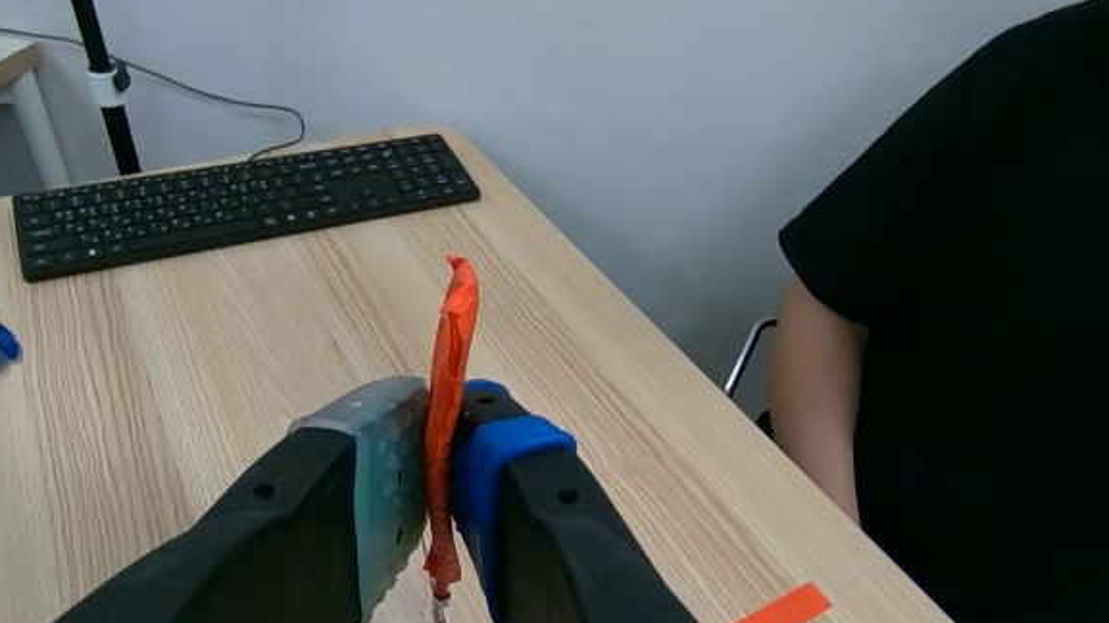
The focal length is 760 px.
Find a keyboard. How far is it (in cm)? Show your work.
Position in the image: (91, 227)
Edges: (18, 240), (464, 168)
Size in pixels = √((464 − 18)² + (240 − 168)²) = 452 px
Physical size ≈ 41.3 cm
Depth = focal length × physical size ÷ size in pixels = 760 × 41.3 ÷ 452 = 69.4 cm
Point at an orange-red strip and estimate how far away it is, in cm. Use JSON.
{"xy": [771, 622], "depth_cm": 46.5}
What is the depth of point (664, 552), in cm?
49.6
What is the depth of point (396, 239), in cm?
71.2
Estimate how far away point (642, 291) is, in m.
0.988
